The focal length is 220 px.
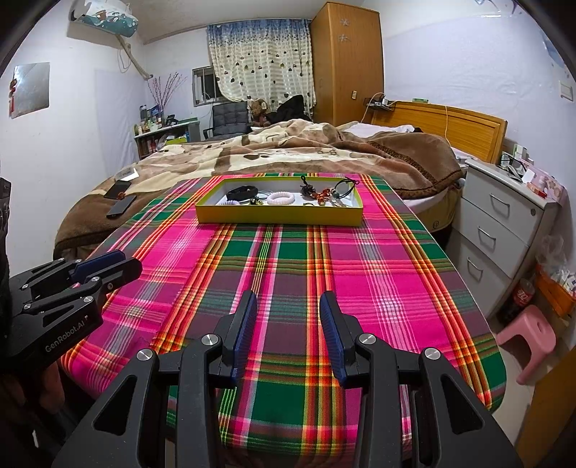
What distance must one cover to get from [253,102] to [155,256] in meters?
2.617

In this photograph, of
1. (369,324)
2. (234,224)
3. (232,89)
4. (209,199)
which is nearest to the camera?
(369,324)

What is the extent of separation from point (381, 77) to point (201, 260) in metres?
2.428

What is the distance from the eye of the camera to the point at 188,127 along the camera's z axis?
84.02 inches

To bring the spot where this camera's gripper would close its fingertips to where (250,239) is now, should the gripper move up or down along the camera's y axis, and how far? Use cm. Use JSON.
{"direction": "up", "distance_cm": 3.9}

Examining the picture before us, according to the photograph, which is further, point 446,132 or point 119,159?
point 119,159

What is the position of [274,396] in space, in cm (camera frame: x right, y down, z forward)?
(-0.9, 11.7, 13.8)

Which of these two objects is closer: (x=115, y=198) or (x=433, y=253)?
(x=433, y=253)

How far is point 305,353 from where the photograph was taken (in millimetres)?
171

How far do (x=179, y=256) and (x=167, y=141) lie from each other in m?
2.450

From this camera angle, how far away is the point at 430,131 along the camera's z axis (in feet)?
3.843

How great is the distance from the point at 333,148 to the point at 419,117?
87.6 centimetres

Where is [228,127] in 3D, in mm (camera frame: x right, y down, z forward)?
(-696, -1364, 2348)

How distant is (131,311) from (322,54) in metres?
2.630

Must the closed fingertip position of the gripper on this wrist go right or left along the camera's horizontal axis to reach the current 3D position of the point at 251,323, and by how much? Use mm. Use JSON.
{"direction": "left", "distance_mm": 18}

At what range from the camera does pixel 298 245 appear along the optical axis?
305 mm

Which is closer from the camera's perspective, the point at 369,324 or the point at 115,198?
the point at 369,324

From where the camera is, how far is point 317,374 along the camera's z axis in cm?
15.3

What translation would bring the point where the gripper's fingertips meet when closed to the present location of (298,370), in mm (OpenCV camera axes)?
(9, 67, 28)

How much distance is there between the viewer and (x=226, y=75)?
209.8cm

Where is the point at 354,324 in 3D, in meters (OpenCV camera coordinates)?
(0.030, 0.036, 0.090)

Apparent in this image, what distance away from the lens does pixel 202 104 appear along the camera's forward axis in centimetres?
231.0

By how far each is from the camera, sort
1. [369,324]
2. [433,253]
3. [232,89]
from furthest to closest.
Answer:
[232,89] > [433,253] > [369,324]

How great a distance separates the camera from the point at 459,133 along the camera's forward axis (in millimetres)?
907

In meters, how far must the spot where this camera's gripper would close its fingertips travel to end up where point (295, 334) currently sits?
0.076

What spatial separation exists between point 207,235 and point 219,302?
145 millimetres

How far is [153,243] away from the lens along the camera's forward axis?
1.053 feet
